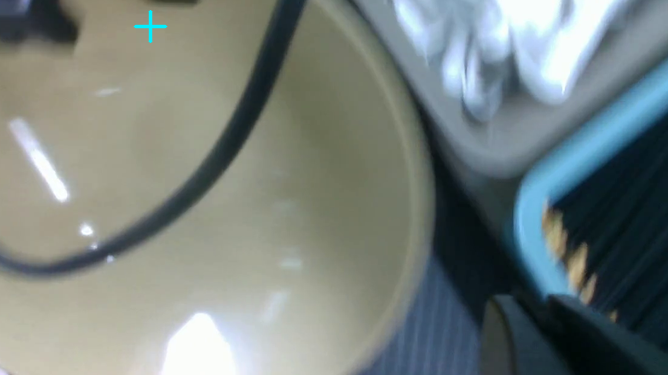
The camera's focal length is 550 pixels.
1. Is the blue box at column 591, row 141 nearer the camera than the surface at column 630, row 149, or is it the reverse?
The blue box at column 591, row 141.
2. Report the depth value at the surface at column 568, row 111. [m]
Roughly 0.317 m.
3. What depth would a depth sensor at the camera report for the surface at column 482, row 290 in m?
Roughly 0.395 m.
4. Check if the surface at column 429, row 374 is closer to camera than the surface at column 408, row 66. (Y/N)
N.
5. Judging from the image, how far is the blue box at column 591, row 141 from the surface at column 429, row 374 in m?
Roughly 0.190 m.
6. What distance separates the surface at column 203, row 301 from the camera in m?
Roughly 0.333 m.
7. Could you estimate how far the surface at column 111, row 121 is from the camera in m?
Roughly 0.344 m.
